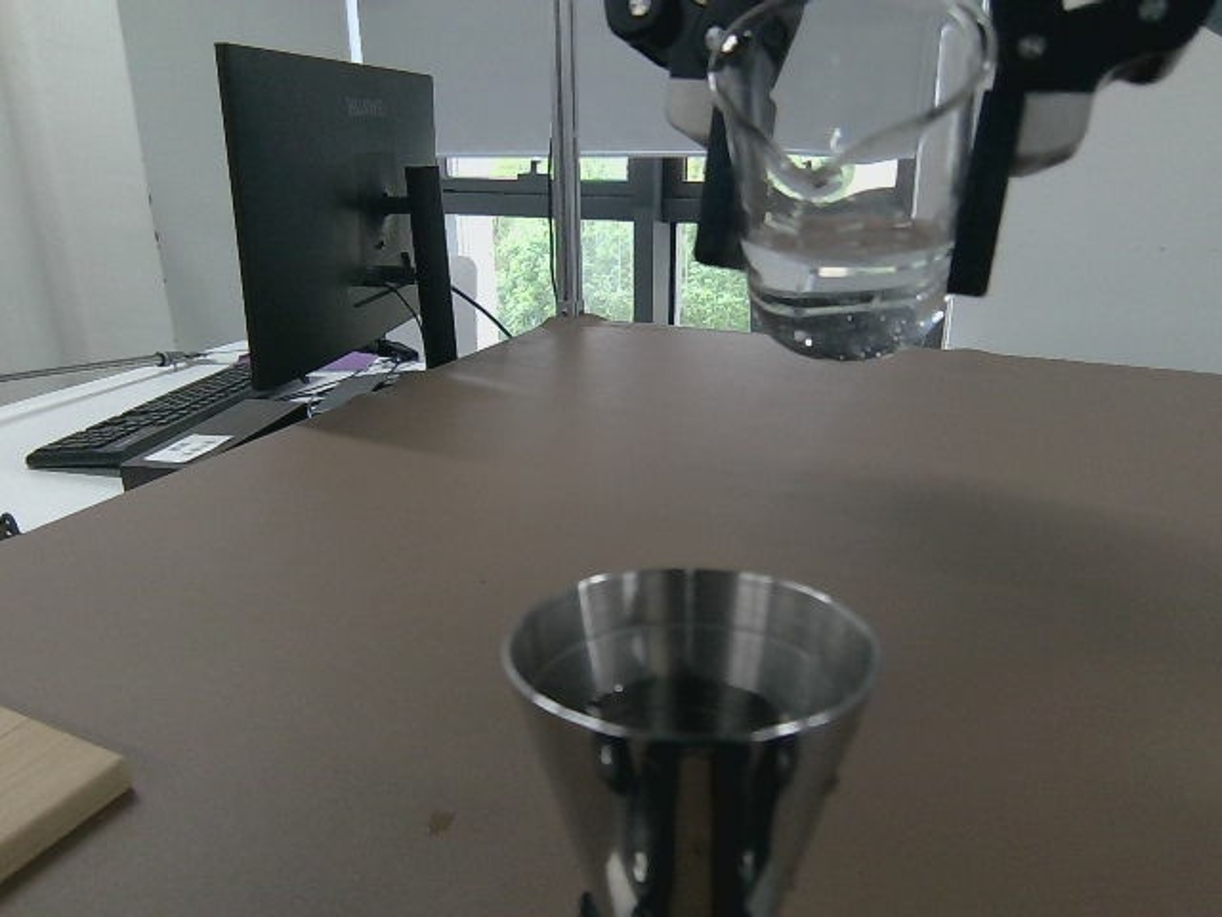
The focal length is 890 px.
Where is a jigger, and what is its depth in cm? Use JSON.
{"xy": [694, 698], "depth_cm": 13.1}
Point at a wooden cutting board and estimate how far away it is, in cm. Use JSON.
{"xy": [58, 778], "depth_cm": 37.5}
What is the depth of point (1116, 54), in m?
0.165
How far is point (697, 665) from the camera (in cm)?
13.3
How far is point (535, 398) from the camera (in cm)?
96.2
